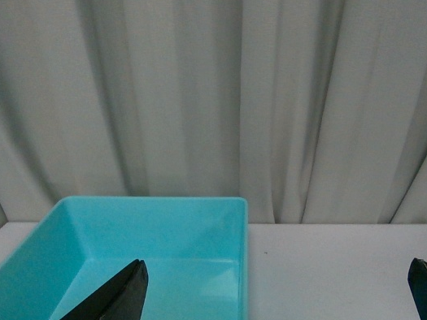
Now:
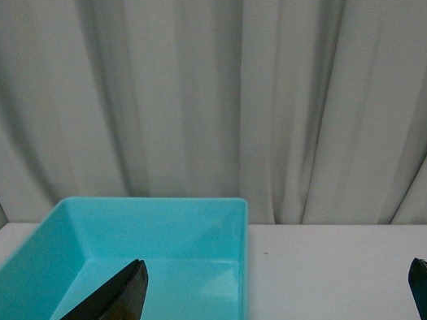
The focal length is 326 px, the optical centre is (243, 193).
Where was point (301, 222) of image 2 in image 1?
[301, 221]
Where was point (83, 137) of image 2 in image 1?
[82, 136]
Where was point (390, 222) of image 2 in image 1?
[390, 221]
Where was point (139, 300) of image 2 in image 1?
on the gripper
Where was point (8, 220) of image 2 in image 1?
[8, 219]
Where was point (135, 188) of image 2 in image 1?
[135, 188]
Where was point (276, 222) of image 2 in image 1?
[275, 221]
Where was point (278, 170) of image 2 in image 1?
[278, 169]
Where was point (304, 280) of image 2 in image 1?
[304, 280]
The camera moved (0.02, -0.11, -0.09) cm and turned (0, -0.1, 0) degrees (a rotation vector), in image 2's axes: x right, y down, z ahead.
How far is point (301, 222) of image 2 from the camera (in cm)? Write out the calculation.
Match in image 1: (301, 221)
Lens distortion: small
Corrected for the turn = (301, 221) rotated by (0, 0.1, 0) degrees = (302, 221)
Disparity in x = 302 − 301 = 1 px, too small to triangulate
Estimated depth ≈ 55.6 cm
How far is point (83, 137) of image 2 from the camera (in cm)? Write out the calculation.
Match in image 1: (82, 136)
Lens distortion: small
Corrected for the turn = (82, 136) rotated by (0, 0.1, 0) degrees = (83, 136)
Disparity in y = 136 − 137 = -1 px, too small to triangulate
Estimated depth ≈ 44.1 cm
